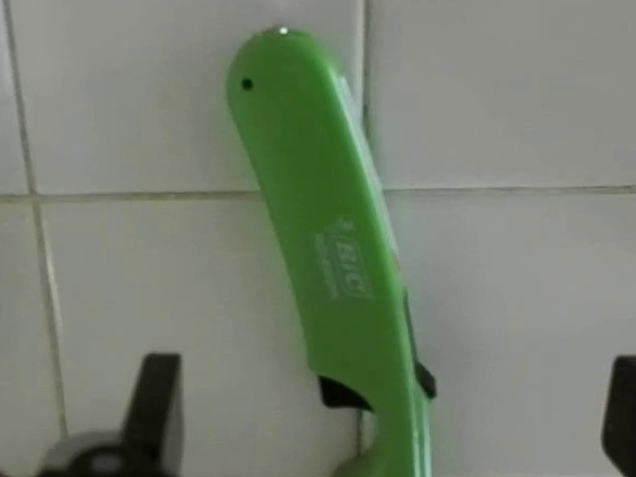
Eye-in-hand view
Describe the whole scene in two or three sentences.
A green BIC utility lighter lies on a surface of large white tiles with thin grout lines between them. Dark parts of a gripper show at the lower left and right edges of the view.
Give me the range from the camera to the tiled counter at column 182, row 315. (in centimetres)
28.0
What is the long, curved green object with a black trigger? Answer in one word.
Lighter
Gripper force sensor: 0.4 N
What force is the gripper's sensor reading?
0.4 N
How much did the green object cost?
The photo doesn't show what it cost, so I can't tell.
Given point column 400, row 372 and point column 459, row 436, return the one farther from the camera.
point column 459, row 436
Where along the depth axis is the lighter at column 350, row 293, counting from the camera? (in centimetres)
25.0
